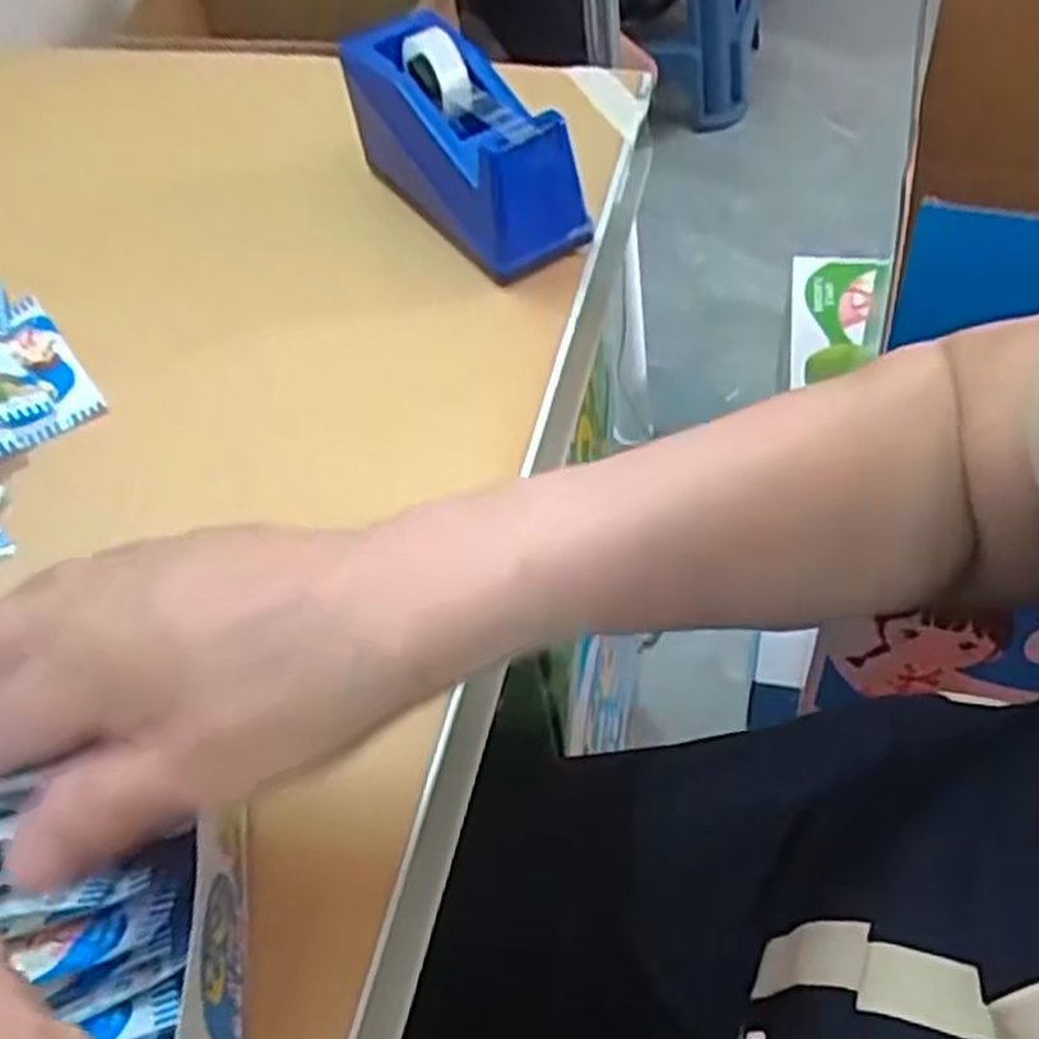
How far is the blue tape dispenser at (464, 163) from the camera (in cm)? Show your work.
Opposite edges: (349, 38), (581, 245)
Real size ≈ 16.3 cm
Apparent size = √((581 - 349)² + (245 - 38)²) = 311 px
Focal length ≈ 960 px
Depth = focal length × real size / apparent size = 960 × 16.3 / 311 = 50.3 cm
